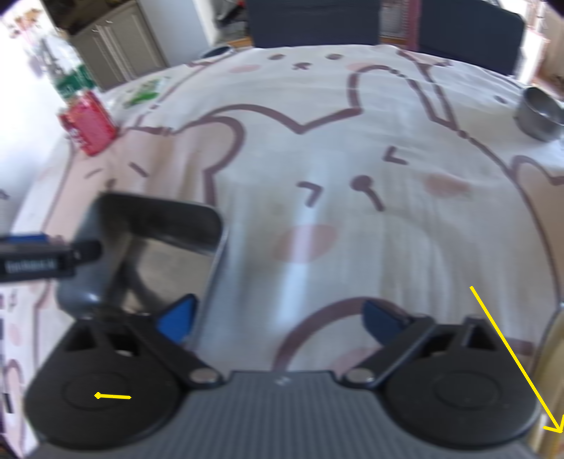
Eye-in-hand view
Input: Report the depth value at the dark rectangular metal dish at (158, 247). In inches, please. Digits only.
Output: 7.5
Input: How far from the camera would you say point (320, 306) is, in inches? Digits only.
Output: 6.7
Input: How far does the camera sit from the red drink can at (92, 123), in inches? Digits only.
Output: 10.4
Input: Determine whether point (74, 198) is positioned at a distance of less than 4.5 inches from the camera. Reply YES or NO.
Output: NO
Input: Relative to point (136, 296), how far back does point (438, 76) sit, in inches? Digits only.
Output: 3.6
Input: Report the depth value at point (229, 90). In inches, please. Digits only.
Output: 12.0
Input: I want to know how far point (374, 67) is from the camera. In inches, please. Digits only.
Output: 11.3
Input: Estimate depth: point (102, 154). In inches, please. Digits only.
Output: 11.7
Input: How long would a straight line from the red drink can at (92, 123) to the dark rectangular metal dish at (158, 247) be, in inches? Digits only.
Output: 9.5
